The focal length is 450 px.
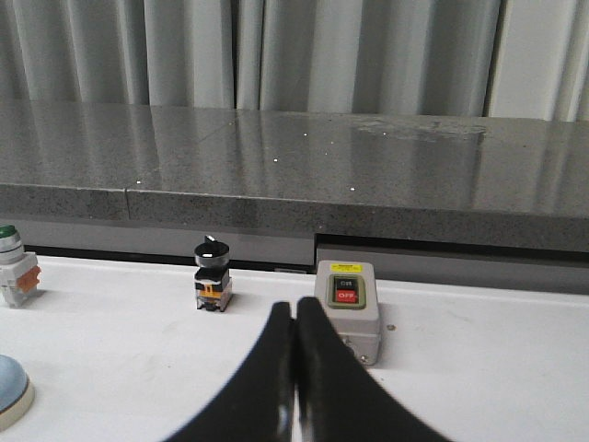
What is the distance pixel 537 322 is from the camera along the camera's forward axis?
45.9 centimetres

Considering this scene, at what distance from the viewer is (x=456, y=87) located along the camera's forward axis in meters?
1.066

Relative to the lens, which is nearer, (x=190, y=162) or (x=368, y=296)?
(x=368, y=296)

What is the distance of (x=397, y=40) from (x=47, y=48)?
0.867 metres

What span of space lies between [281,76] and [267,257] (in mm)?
657

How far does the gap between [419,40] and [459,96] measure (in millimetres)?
162

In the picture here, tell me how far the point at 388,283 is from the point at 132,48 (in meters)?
0.893

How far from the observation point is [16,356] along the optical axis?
404 millimetres

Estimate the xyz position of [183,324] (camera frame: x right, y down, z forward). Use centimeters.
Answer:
(-10.7, 11.3, 45.0)

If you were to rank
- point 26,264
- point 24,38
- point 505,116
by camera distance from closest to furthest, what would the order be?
point 26,264
point 505,116
point 24,38

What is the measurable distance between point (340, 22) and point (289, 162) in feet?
1.767

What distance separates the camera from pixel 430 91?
1.078 metres

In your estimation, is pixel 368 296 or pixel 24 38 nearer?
pixel 368 296

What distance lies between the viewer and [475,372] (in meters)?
0.391

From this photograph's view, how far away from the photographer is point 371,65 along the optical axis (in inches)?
42.93

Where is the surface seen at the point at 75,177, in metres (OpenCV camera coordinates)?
(-0.272, -0.042, 0.574)

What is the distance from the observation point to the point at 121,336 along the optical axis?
1.416ft

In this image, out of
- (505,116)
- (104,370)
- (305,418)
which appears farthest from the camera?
(505,116)

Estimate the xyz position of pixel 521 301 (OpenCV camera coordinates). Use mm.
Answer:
(248, 99, 494)

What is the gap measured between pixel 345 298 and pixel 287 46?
81.5cm

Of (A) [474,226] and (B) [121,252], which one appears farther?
(B) [121,252]

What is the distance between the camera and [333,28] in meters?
1.055

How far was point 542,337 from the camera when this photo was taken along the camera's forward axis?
0.436m
